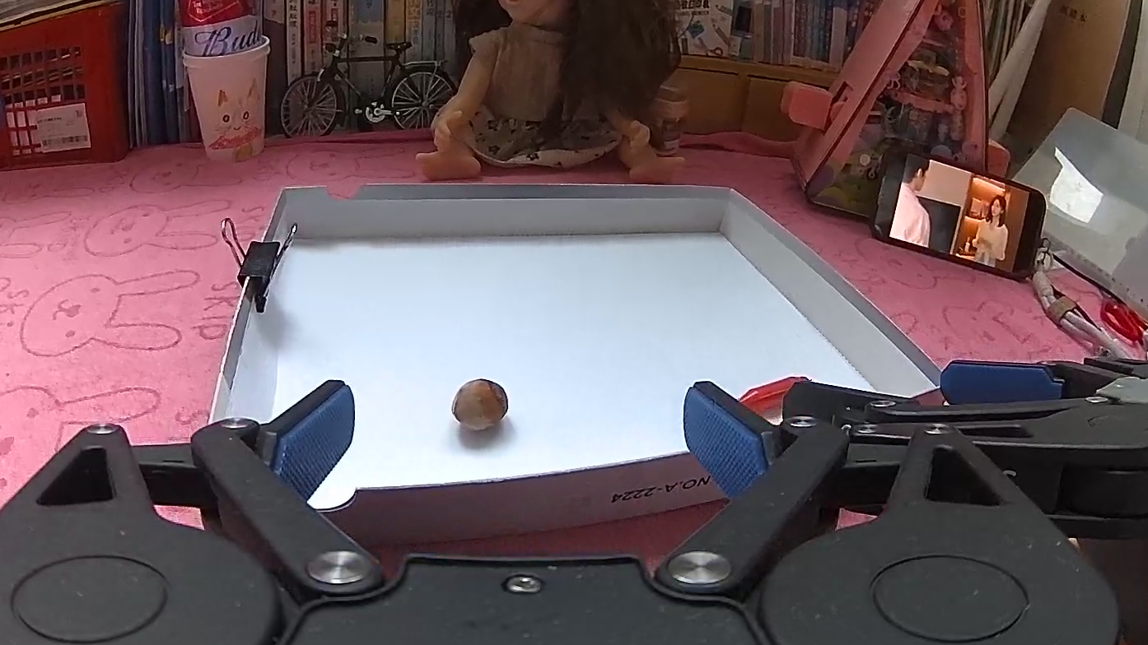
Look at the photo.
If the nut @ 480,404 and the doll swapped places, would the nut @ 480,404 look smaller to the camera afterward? yes
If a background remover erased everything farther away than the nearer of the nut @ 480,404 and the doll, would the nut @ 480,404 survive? yes
